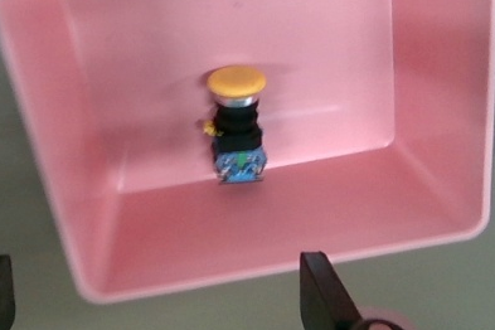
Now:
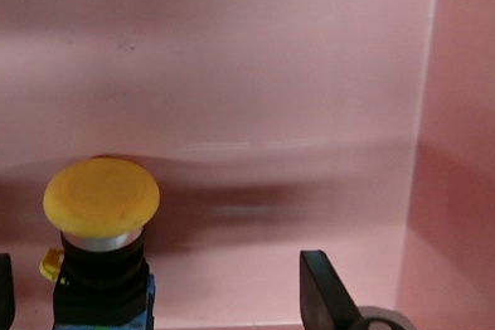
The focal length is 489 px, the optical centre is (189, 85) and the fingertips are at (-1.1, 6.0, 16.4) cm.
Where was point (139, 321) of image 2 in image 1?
[259, 149]
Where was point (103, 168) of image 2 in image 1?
[233, 69]
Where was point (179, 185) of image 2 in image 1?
[271, 78]
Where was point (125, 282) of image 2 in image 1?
[251, 127]
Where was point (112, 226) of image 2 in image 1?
[245, 91]
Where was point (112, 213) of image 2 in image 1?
[244, 84]
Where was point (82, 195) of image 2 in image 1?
[226, 79]
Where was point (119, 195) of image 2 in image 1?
[246, 77]
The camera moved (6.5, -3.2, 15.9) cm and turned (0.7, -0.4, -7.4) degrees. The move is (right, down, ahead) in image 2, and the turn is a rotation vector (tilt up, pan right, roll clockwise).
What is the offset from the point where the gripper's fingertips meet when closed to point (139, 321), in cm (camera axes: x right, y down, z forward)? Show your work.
In image 1: (259, 149)
Lens distortion: small
Without the rotation = (259, 149) rotated by (-0.7, 0.4, 7.4) degrees = (253, 164)
Disparity in y = 164 - 321 = -157 px
Pixels from centre = 164 - 85 = 79 px
Depth = (focal length * move down - pixels from centre * move ahead) / disparity = (489 * (-3.2) - 79 * 15.9) / (-157) = (-1564.8 - 1256.1) / (-157) = -2820.9 / (-157) = 18.0 cm
Right of the camera = (x - centre x) * depth / focal length = (139 - 189) * 18.0 / 489 = -1.8 cm
Down from the camera = (y - centre y) * depth / focal length = (321 - 85) * 18.0 / 489 = 8.7 cm
From the fingertips = (right, down, depth) - fingertips = (-1.8, 8.7, 18.0) - (-1.1, 6.0, 16.4) = (-0.7, 2.7, 1.6) cm
Would closing now pinch that exact spot? no
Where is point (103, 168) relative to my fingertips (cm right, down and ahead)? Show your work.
In image 1: (233, 69)
Lens distortion: small
Without the rotation = (233, 69) rotated by (-0.7, 0.4, 7.4) degrees = (238, 81)
Disparity in x = 238 - 103 = 135 px
Pixels from centre = 238 - 189 = 49 px
Depth = (focal length * move right - pixels from centre * move ahead) / disparity = (489 * 6.5 - 49 * 15.9) / 135 = (3178.5 - 779.1) / 135 = 2399.4 / 135 = 17.8 cm
Right of the camera = (x - centre x) * depth / focal length = (103 - 189) * 17.8 / 489 = -3.1 cm
Down from the camera = (y - centre y) * depth / focal length = (168 - 85) * 17.8 / 489 = 3.0 cm
From the fingertips = (right, down, depth) - fingertips = (-3.1, 3.0, 17.8) - (-1.1, 6.0, 16.4) = (-2.0, -3.0, 1.4) cm
Would closing now pinch that exact spot? no
